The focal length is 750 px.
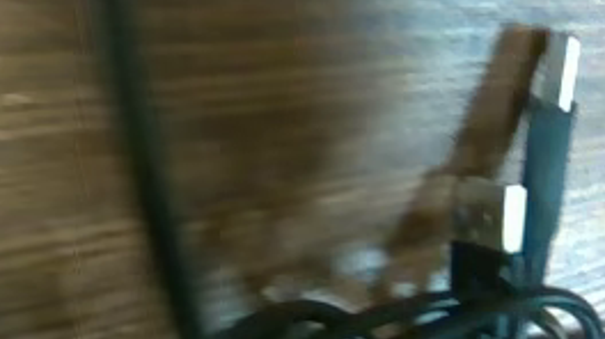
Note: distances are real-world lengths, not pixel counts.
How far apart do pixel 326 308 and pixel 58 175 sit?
6.0 cm

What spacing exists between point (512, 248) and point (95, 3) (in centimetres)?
9.4

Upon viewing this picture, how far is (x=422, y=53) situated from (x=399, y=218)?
32 millimetres

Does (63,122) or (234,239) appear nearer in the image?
(63,122)

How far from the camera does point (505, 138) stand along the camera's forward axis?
0.149 m

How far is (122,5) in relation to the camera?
0.090 metres

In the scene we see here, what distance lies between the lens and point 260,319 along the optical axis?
0.128 metres

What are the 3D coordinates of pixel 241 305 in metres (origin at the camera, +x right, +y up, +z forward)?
(-0.011, -0.023, 0.125)

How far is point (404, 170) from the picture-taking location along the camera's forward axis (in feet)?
0.443

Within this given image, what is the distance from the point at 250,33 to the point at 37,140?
3.3cm

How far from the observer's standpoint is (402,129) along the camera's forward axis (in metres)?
0.130

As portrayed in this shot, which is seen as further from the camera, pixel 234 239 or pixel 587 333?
pixel 587 333

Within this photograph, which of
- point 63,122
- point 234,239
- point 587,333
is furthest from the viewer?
point 587,333

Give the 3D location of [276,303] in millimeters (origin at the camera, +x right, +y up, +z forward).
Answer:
(-5, -23, 130)

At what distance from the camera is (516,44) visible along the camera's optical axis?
139mm

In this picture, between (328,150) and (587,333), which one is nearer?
(328,150)

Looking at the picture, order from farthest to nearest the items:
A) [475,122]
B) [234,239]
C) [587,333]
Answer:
[587,333]
[475,122]
[234,239]

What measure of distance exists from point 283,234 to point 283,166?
0.042 ft

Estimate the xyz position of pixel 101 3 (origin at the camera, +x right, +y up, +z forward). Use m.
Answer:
(-0.024, 0.020, 0.088)

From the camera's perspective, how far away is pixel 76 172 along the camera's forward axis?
0.314 ft

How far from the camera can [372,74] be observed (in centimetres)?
12.0

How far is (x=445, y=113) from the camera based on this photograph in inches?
5.33

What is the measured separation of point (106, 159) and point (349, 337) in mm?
59
